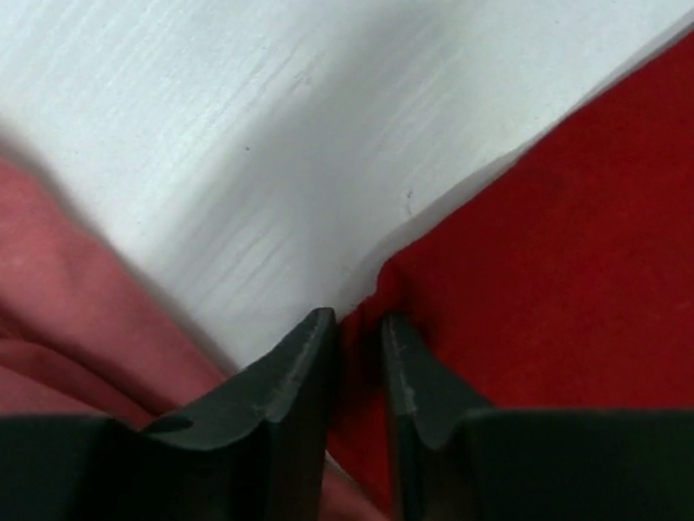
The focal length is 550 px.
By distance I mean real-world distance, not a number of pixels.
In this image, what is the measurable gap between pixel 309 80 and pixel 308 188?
26 mm

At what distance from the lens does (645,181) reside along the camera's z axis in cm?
13.0

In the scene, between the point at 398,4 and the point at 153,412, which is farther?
the point at 153,412

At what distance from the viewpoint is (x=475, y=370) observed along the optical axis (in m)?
0.145

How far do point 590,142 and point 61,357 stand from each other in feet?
0.468

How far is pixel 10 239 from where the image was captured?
0.137m

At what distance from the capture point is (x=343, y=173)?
0.451 ft

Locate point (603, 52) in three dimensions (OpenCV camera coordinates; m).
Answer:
(0.060, -0.049, 0.124)

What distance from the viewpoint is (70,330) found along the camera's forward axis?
0.141 meters

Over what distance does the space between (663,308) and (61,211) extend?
0.516ft

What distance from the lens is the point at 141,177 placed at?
141mm

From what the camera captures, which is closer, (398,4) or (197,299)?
(398,4)

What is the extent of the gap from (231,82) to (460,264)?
7.2cm

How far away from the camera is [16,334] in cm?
14.1

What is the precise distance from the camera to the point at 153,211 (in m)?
0.144

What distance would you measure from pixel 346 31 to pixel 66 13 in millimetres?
64

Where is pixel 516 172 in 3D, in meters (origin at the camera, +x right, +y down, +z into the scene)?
(0.042, -0.022, 0.133)

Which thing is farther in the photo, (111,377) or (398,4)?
(111,377)

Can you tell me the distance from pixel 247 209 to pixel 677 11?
0.112m

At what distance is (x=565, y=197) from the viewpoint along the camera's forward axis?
5.21 inches

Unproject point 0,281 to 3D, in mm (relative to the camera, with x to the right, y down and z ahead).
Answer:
(-84, 5, 138)
